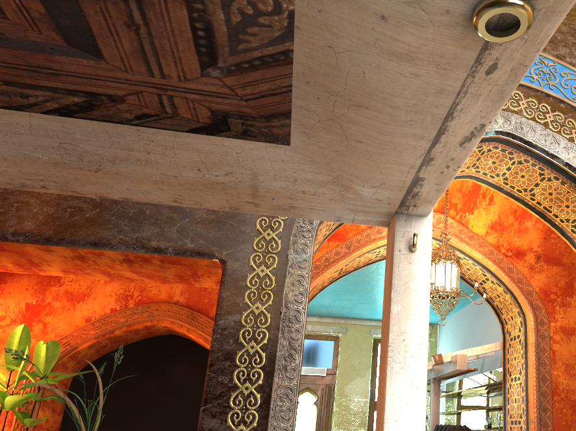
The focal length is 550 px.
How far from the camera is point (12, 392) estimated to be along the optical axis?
738cm

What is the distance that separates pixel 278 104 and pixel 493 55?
0.95 m

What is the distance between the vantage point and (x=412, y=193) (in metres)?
2.80

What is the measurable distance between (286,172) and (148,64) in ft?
2.76

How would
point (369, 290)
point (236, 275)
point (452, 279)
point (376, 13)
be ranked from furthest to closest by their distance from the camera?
point (369, 290), point (452, 279), point (236, 275), point (376, 13)

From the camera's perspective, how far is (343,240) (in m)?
8.63

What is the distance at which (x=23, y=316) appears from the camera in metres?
8.22

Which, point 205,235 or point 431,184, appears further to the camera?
point 205,235

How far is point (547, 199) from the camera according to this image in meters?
6.18

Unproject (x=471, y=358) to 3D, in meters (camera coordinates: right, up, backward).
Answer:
(3.66, -2.86, -10.42)

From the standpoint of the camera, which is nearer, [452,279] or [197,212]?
[197,212]

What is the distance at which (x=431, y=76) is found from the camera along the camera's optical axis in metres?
1.90

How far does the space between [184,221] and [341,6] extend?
3.77m

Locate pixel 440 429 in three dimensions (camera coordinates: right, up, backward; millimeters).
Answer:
(2667, -3740, -9119)

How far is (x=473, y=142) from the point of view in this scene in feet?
7.38

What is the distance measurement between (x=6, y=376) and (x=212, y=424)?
4.38 meters

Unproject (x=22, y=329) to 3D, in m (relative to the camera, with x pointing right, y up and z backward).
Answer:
(-3.08, -1.40, -7.44)

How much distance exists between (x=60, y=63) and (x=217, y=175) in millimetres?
838

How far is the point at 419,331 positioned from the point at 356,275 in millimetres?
8788

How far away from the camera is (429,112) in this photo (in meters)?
2.10

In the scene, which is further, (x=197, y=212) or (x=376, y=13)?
(x=197, y=212)

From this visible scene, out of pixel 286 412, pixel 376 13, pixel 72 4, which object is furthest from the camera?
pixel 286 412

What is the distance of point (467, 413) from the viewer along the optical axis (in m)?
12.0
